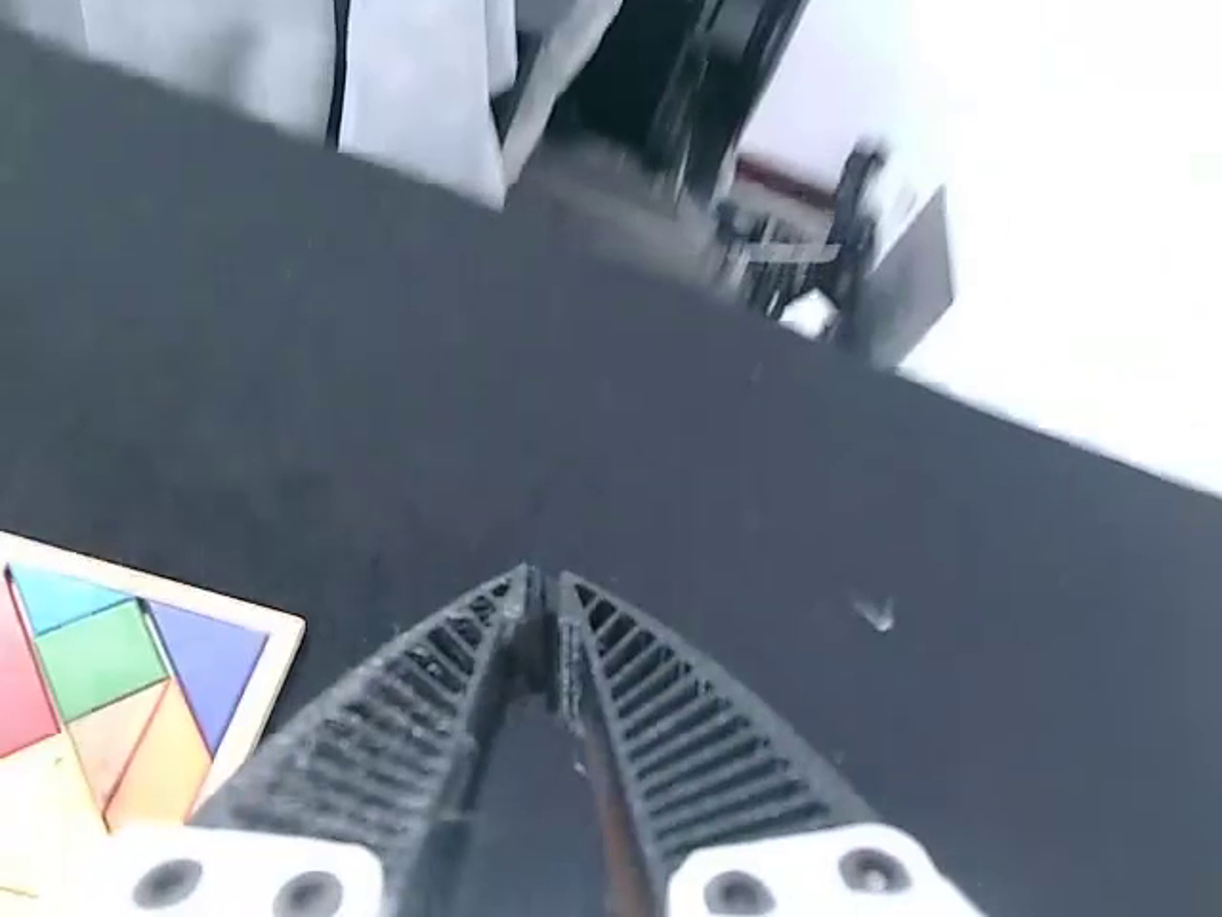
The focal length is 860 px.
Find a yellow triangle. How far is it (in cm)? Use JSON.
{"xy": [107, 734], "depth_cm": 29.9}
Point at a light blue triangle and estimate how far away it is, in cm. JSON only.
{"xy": [58, 600], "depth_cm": 31.9}
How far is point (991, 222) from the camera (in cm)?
157.7
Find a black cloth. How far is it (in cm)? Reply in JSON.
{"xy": [312, 386], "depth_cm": 40.0}
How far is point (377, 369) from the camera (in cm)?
41.5
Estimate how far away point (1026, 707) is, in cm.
40.6
